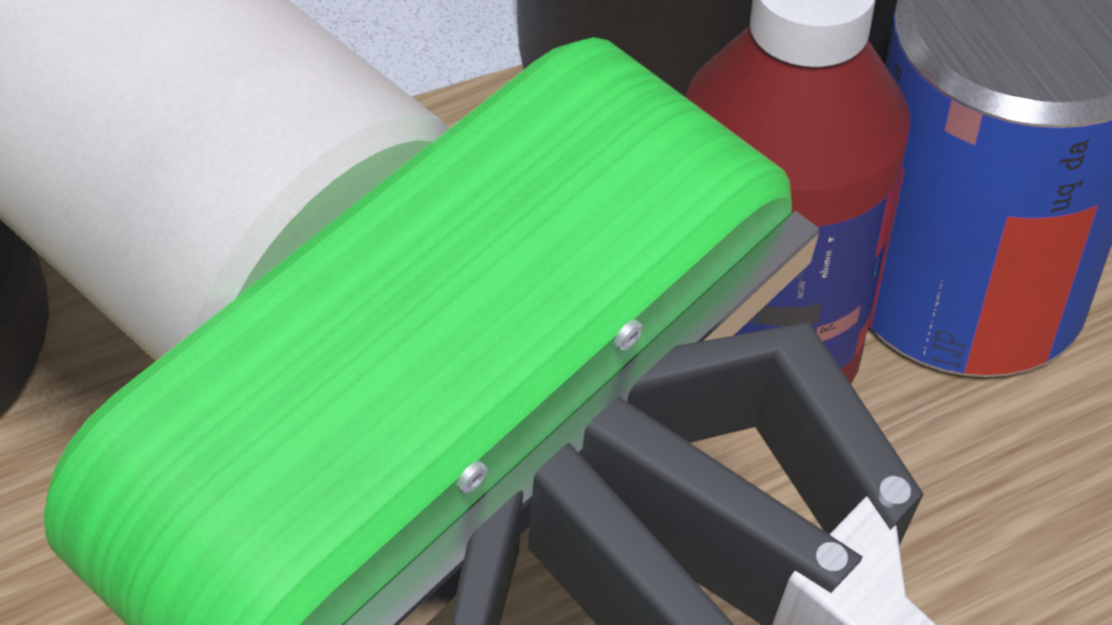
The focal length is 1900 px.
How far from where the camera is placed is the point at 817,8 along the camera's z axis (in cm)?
46.4

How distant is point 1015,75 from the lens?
0.489m

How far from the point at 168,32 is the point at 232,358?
0.184 feet

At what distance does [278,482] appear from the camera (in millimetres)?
267

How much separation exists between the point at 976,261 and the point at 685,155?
243mm

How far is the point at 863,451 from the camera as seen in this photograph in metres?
0.284

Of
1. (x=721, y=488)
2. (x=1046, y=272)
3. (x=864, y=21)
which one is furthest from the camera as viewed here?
(x=1046, y=272)

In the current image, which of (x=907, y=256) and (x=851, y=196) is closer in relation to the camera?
(x=851, y=196)

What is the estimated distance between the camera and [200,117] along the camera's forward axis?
290mm

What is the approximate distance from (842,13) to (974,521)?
15.5 cm

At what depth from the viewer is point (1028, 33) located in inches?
19.69

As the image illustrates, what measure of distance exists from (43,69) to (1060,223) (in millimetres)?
304

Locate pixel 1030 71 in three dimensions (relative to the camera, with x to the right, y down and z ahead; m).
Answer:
(0.123, -0.062, 0.490)

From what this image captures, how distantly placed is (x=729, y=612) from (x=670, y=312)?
0.227 metres

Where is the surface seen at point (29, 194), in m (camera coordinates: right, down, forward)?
(-0.084, -0.019, 0.304)

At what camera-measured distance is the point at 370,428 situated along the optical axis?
0.894 feet

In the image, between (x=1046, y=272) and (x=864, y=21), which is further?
(x=1046, y=272)

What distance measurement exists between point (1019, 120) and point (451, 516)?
0.839 feet

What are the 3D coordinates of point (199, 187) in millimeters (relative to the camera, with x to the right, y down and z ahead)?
(-54, -19, 287)

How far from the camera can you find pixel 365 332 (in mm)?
281

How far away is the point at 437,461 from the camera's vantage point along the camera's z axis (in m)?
0.270

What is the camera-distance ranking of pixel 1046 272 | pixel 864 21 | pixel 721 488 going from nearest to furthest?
pixel 721 488
pixel 864 21
pixel 1046 272
